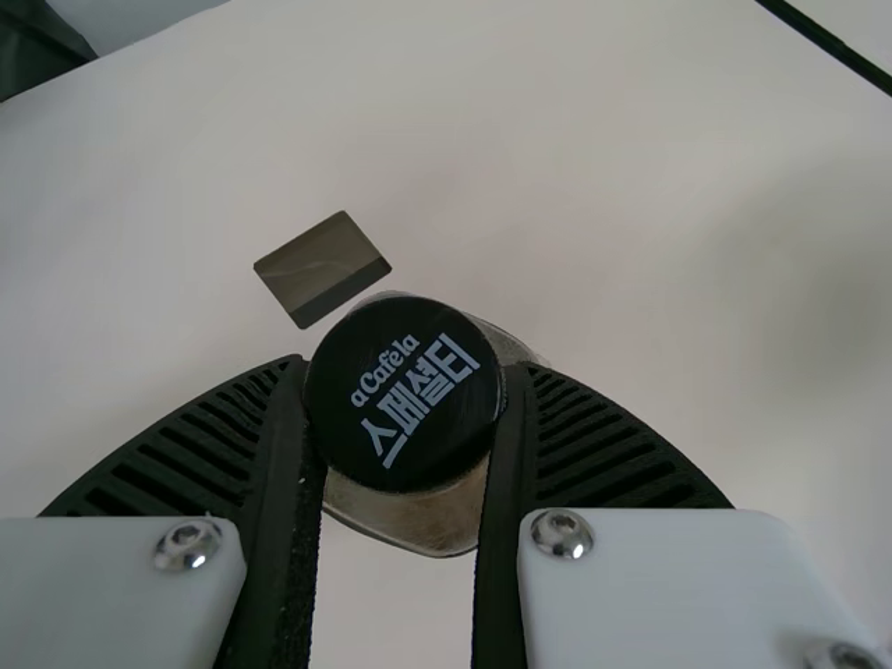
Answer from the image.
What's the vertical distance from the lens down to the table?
about 272mm
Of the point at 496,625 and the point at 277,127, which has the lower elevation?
the point at 277,127
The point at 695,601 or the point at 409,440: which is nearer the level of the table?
the point at 409,440
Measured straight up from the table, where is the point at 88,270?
about 0mm
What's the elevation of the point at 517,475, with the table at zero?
about 182mm
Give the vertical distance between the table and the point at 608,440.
about 178mm
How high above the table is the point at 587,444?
about 179mm
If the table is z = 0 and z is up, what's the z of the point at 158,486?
about 184mm
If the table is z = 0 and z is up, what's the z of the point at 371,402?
about 170mm
